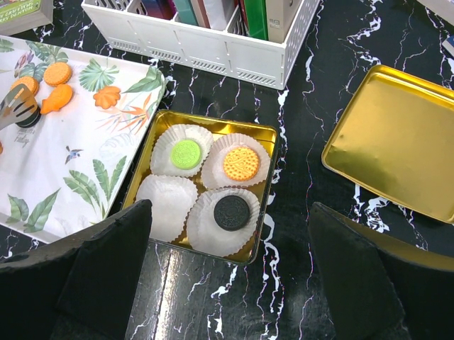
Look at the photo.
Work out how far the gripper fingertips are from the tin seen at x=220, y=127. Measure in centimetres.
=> 24.8
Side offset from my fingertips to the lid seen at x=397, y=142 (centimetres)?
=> right: 22.6
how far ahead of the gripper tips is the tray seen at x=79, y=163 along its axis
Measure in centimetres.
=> 20.5
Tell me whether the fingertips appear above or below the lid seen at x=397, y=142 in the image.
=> below
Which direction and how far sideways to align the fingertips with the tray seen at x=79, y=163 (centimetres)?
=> left: 22.9
